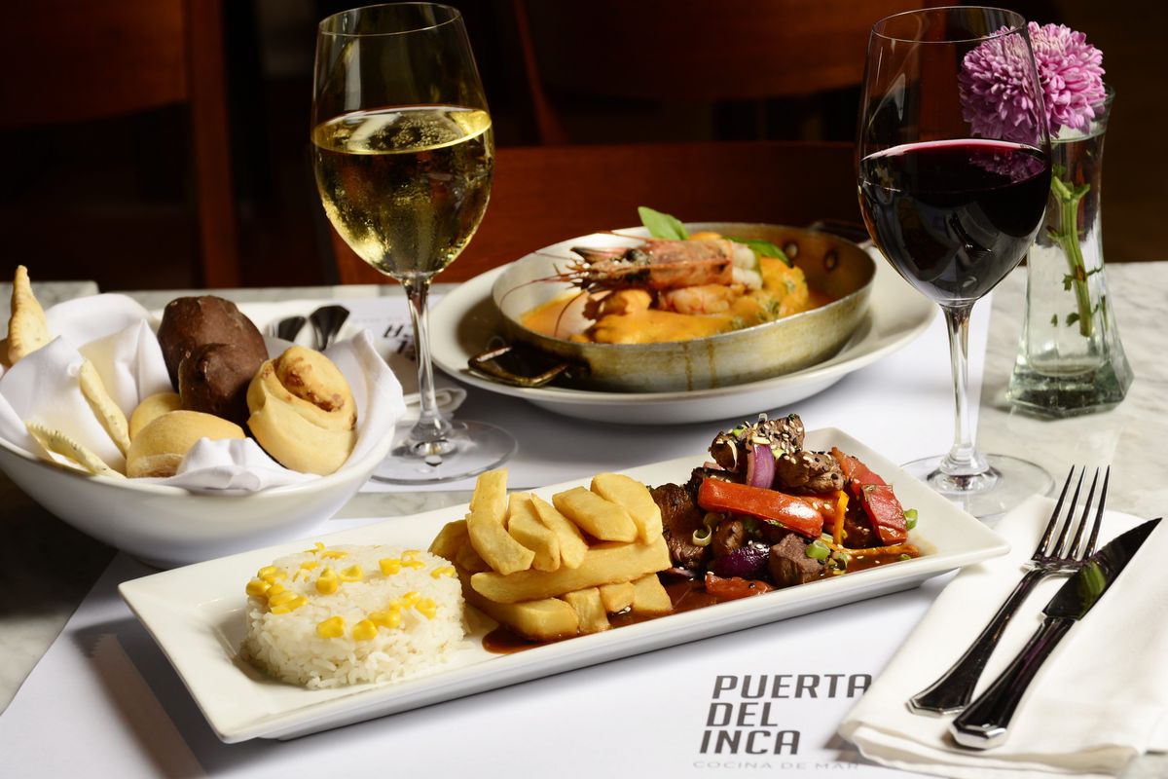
In the real world, the longest dimension of the french fries at x=559, y=555 is about 9.4 centimeters.
In the real world, the longest dimension of the rectangular white platter is about 33.0 centimeters.
In the real world, the longest dimension of the glass vase is about 16.1 centimeters.
Of the french fries at x=559, y=555 and the shrimp dish, the one sitting further away is the shrimp dish.
